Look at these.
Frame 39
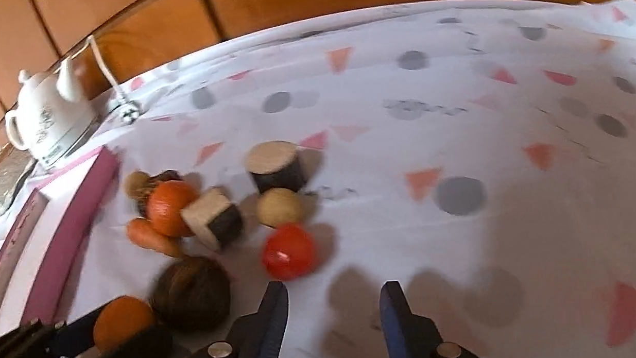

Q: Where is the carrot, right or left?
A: left
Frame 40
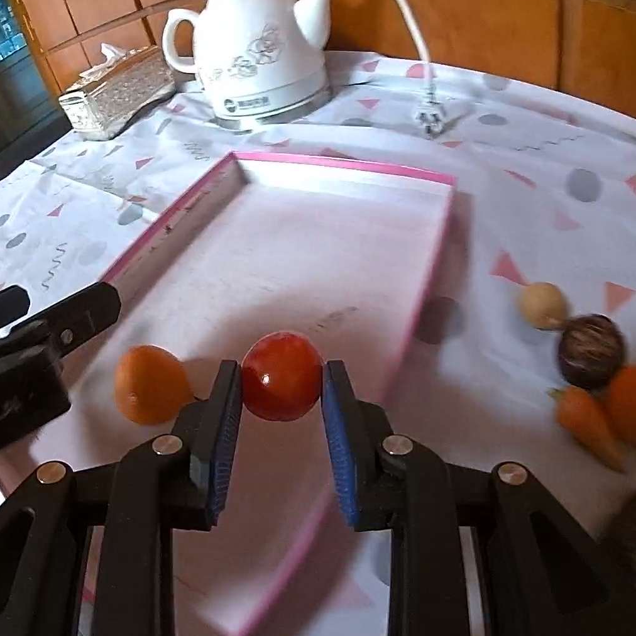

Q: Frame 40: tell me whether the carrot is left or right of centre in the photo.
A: right
